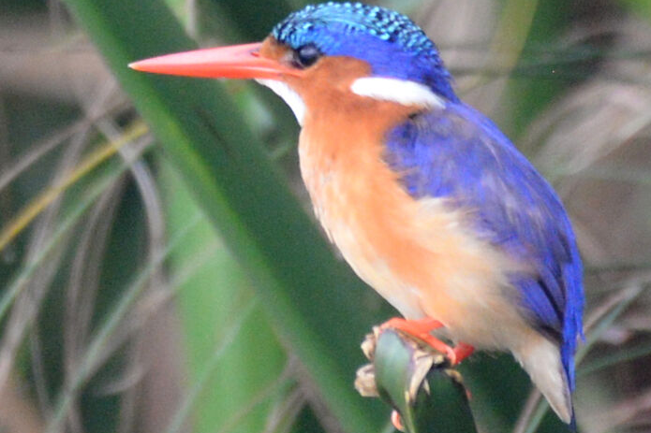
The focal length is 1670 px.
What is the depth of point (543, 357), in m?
0.32
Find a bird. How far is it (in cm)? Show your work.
Pixel: (419, 185)
Endpoints: (276, 24), (572, 425)
Size in the image = sqrt((572 - 276)^2 + (425 - 24)^2) = 498 px
Real size: about 9.7 cm
Distance = focal length * real size / size in the image = 1670 * 9.7 / 498 = 32.5 cm
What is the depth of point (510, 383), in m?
0.34
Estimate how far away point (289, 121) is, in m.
0.36
